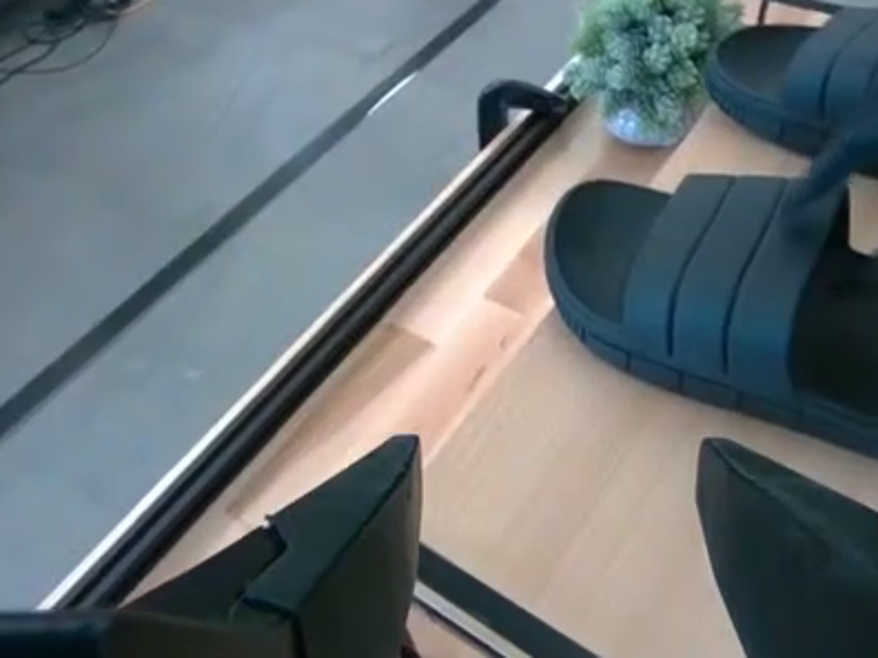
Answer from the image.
Operator: how far till the fingertips are even with the black slide near (723, 297)
Answer in centimetres.
Robot: About 16.1 centimetres along the axis.
Operator: Where does the black slide near (723, 297) sit, left or right, with respect to the gripper?
Robot: Looks like right.
